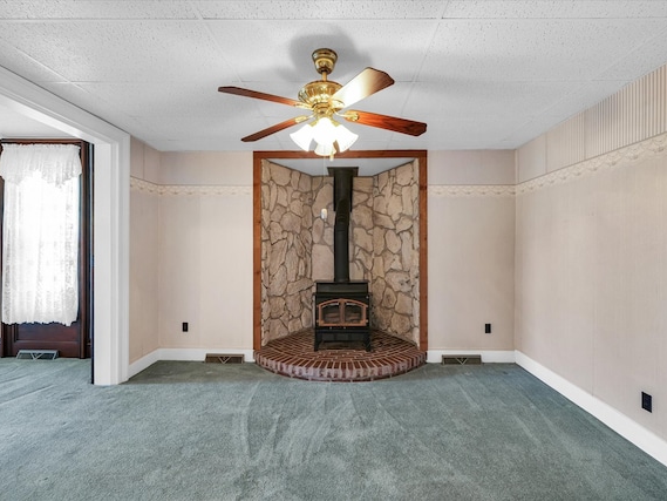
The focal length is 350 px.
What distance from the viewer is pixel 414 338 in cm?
410

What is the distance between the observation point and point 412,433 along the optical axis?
2444 millimetres

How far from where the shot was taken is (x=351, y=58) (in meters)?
2.03

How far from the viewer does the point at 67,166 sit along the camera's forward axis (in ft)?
13.0

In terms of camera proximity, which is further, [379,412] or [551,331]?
[551,331]

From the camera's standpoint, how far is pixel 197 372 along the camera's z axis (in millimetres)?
3632

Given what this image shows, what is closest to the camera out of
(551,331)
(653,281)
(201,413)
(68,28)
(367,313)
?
(68,28)

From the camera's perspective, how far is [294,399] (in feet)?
9.83

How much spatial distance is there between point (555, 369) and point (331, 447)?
2257mm

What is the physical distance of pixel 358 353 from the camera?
12.5ft

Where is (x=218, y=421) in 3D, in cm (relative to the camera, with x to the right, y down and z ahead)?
(-86, 129, 262)

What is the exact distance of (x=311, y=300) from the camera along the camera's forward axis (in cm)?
484

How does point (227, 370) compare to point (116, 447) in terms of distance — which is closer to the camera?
point (116, 447)

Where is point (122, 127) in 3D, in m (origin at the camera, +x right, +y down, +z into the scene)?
(-1.99, -1.16, 3.29)

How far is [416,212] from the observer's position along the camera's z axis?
4.07 meters

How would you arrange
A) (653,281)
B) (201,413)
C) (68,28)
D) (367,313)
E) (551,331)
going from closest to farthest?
1. (68,28)
2. (653,281)
3. (201,413)
4. (551,331)
5. (367,313)

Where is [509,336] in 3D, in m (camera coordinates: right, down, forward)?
(1.98, 0.97, 3.90)

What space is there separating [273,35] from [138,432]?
2715 mm

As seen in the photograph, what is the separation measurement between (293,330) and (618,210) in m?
3.62

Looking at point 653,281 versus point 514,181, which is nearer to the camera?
point 653,281

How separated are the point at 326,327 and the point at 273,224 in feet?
4.70

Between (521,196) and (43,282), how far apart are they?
17.8ft

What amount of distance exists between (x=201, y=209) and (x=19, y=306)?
231 cm
